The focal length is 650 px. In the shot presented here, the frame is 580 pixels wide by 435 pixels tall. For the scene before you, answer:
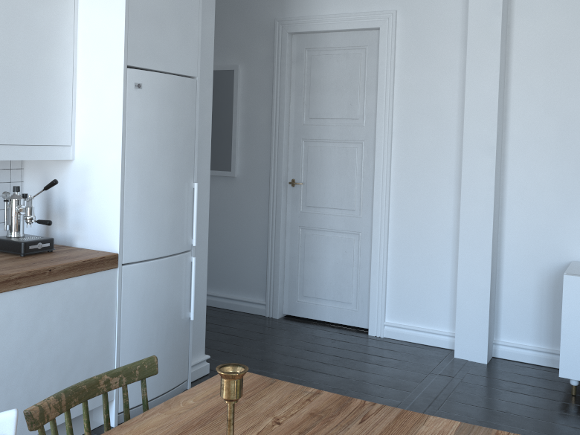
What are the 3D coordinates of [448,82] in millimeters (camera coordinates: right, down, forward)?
(1150, -974, 4669)

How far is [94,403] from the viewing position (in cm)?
325

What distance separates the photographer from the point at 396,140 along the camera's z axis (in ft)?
16.1

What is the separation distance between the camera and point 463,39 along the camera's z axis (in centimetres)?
459

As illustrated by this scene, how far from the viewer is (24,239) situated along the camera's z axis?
3170 millimetres

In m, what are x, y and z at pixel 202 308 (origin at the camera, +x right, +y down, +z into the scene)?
(-0.54, 0.56, 4.10)

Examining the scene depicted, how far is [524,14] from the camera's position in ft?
14.4

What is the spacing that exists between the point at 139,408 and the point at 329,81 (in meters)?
2.87

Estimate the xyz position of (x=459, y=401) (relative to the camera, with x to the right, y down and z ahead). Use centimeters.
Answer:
(98, 105, 387)

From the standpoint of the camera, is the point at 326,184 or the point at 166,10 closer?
the point at 166,10

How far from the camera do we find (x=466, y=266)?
14.9ft

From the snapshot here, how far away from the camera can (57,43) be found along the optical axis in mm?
3210

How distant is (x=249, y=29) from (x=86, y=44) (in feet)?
7.71

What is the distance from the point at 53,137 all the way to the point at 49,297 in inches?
32.2

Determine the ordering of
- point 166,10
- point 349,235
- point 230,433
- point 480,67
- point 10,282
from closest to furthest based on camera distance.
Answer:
point 230,433 → point 10,282 → point 166,10 → point 480,67 → point 349,235

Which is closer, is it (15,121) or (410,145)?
(15,121)

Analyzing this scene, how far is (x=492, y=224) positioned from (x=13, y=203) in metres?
2.97

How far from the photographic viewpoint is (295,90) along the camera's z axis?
5.32m

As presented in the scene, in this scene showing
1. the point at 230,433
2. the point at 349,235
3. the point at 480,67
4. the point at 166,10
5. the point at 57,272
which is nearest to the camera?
the point at 230,433

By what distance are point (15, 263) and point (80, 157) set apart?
26.7 inches

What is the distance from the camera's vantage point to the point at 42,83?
3155 mm

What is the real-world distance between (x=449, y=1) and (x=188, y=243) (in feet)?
8.43

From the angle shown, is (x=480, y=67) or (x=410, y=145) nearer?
(x=480, y=67)
